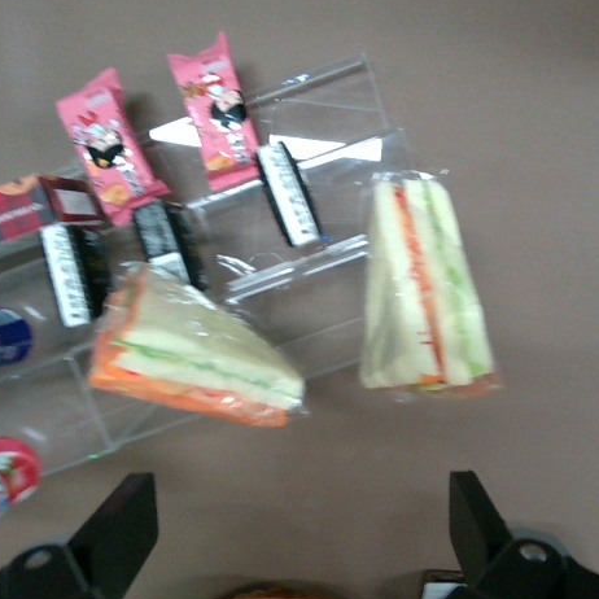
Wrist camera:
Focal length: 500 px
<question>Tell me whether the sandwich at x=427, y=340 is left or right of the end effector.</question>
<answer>right</answer>
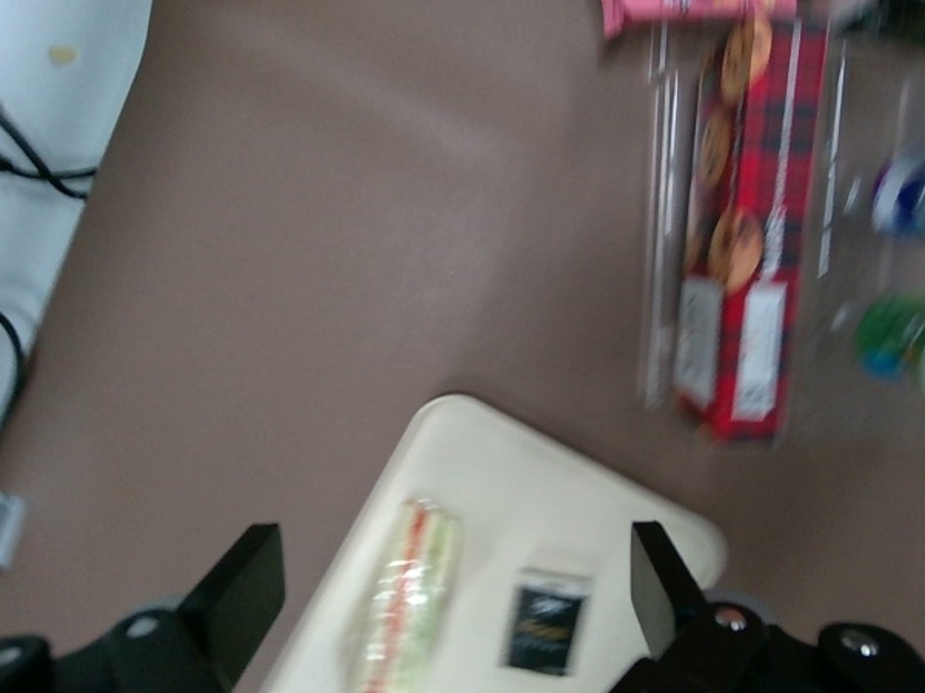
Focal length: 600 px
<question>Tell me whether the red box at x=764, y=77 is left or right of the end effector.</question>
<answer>right</answer>
